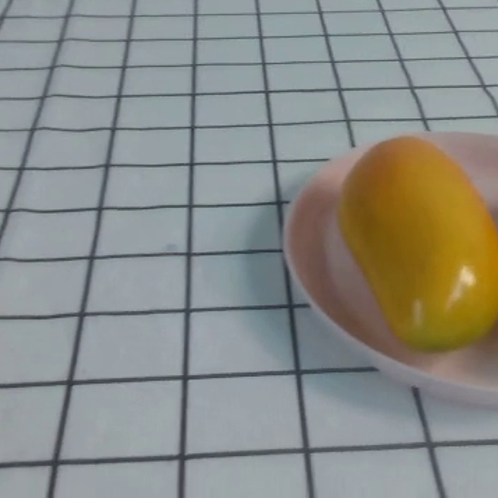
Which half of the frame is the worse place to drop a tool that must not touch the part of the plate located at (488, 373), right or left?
right

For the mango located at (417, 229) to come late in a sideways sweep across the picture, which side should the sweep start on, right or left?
left

